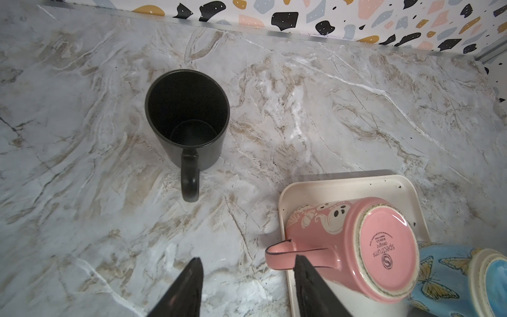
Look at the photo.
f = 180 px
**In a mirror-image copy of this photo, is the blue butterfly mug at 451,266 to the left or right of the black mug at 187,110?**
left

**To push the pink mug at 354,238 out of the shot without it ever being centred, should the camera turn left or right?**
left

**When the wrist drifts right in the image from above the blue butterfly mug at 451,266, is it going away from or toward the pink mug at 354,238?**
away from

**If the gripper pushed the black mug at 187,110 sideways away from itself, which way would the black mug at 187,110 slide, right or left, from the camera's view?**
left

